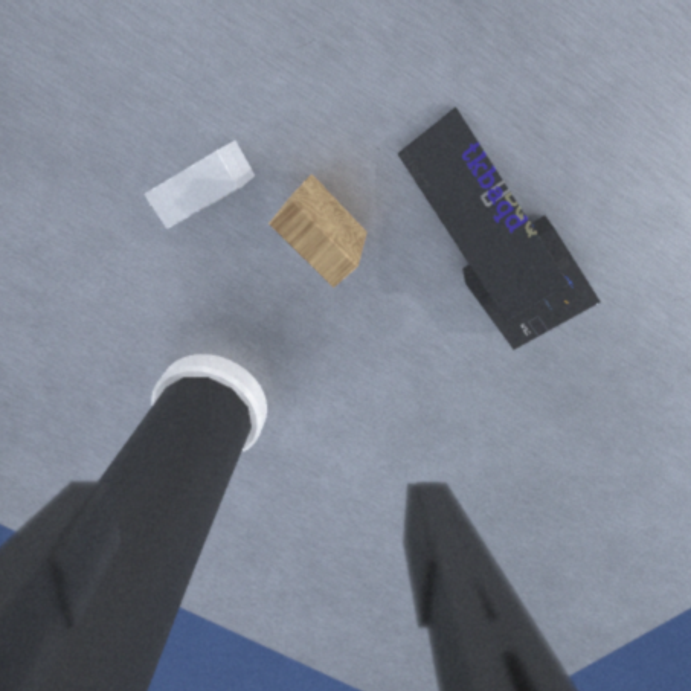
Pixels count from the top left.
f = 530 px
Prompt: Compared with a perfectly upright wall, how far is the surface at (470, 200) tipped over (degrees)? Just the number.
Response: 73

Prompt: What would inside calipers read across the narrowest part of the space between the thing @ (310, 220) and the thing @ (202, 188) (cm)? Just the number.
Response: 2.5

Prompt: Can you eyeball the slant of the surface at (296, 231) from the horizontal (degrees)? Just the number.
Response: 0

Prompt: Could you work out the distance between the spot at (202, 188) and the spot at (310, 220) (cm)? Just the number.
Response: 7.4

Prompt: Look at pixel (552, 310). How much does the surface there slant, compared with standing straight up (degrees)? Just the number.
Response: 90

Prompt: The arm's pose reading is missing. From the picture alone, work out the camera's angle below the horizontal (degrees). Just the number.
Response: 60

